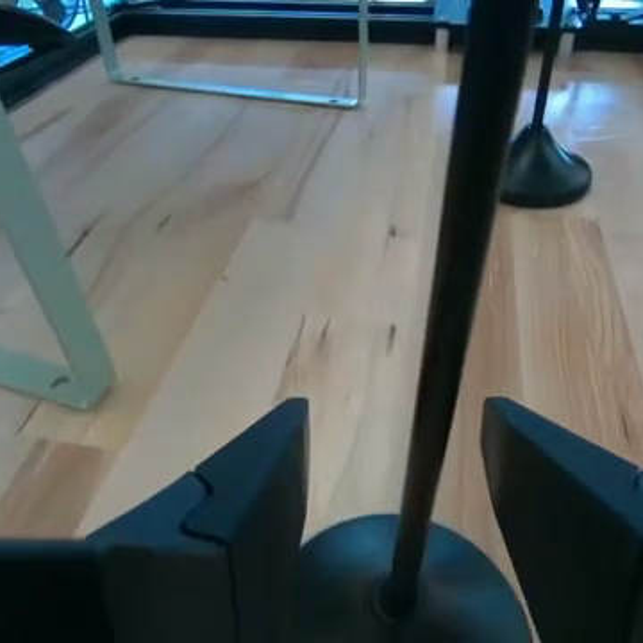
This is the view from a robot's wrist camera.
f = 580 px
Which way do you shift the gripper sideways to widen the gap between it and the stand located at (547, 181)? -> left
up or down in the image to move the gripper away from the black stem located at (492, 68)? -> down
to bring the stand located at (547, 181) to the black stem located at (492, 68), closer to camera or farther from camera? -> closer
